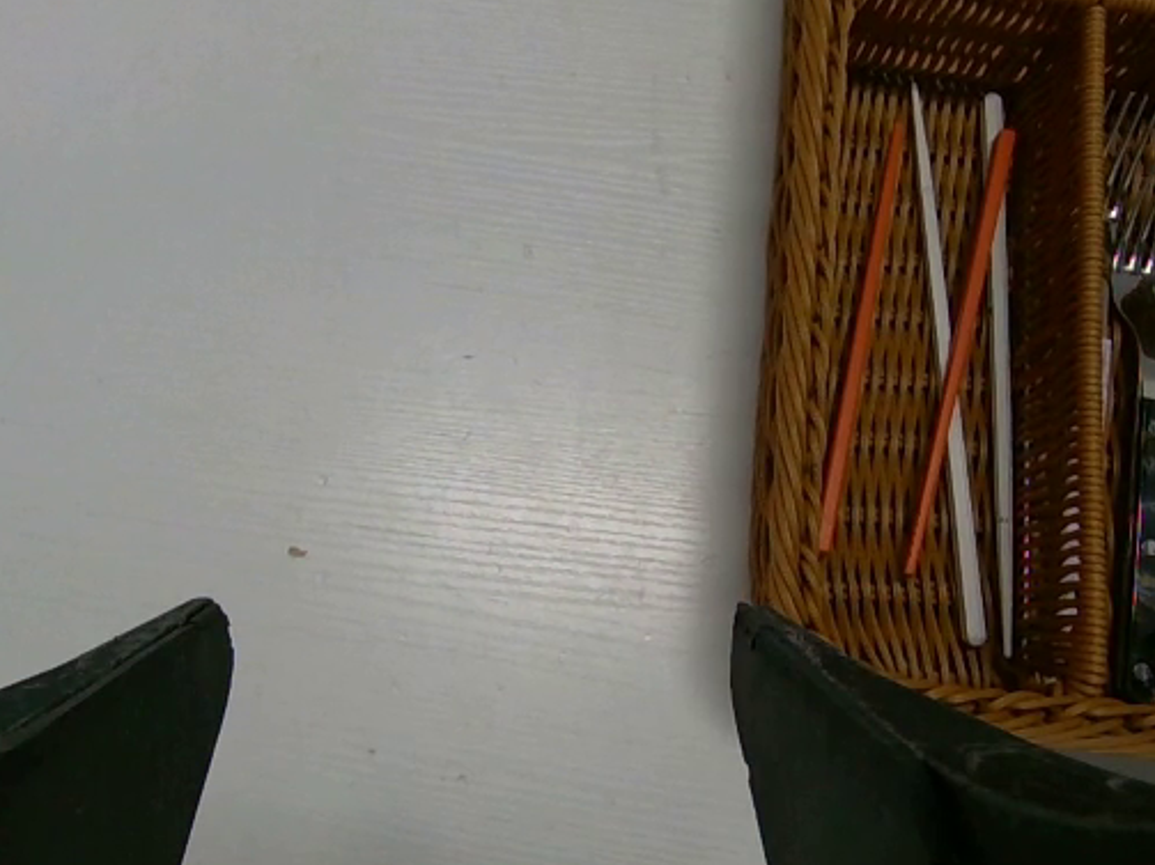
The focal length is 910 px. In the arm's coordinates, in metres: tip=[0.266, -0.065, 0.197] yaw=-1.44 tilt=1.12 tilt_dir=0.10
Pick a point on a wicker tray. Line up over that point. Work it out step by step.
Wicker tray: pixel (1059, 33)
Spot straight below the gripper: (470, 686)
Gap right in the image ≈ 0.223 m
Gap up in the image ≈ 0.243 m
Image right, in the arm's axes = (cos(yaw), sin(yaw)) = (cos(-1.44), sin(-1.44)) = (0.130, -0.991)
Image up, in the arm's axes = (-sin(yaw), cos(yaw)) = (0.991, 0.130)
Move = gap right * image right + gap up * image up = 0.223 * (0.130, -0.991) + 0.243 * (0.991, 0.130) = (0.270, -0.189) m
Target = tip + move = (0.266, -0.065) + (0.270, -0.189) = (0.536, -0.254) m
Length of the move = sqrt(0.270^2 + (-0.189)^2) = 0.330 m
Lined up to begin with (within 0.02 m)? 0.330 >= 0.02, so no
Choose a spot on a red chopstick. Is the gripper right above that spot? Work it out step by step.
Red chopstick: pixel (1002, 152)
Spot straight below the gripper: (470, 686)
Gap right in the image ≈ 0.212 m
Gap up in the image ≈ 0.211 m
Image right, in the arm's axes = (cos(yaw), sin(yaw)) = (cos(-1.44), sin(-1.44)) = (0.130, -0.991)
Image up, in the arm's axes = (-sin(yaw), cos(yaw)) = (0.991, 0.130)
Move = gap right * image right + gap up * image up = 0.212 * (0.130, -0.991) + 0.211 * (0.991, 0.130) = (0.237, -0.183) m
Target = tip + move = (0.266, -0.065) + (0.237, -0.183) = (0.503, -0.248) m
Length of the move = sqrt(0.237^2 + (-0.183)^2) = 0.299 m
Lined up (within 0.02 m)? 0.299 >= 0.02, so no
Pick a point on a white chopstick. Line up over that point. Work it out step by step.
White chopstick: pixel (967, 554)
Spot straight below the gripper: (470, 686)
Gap right in the image ≈ 0.183 m
Gap up in the image ≈ 0.048 m
Image right, in the arm's axes = (cos(yaw), sin(yaw)) = (cos(-1.44), sin(-1.44)) = (0.130, -0.991)
Image up, in the arm's axes = (-sin(yaw), cos(yaw)) = (0.991, 0.130)
Move = gap right * image right + gap up * image up = 0.183 * (0.130, -0.991) + 0.048 * (0.991, 0.130) = (0.071, -0.175) m
Target = tip + move = (0.266, -0.065) + (0.071, -0.175) = (0.337, -0.240) m
Length of the move = sqrt(0.071^2 + (-0.175)^2) = 0.189 m
Lined up to begin with (within 0.02 m)? 0.189 >= 0.02, so no
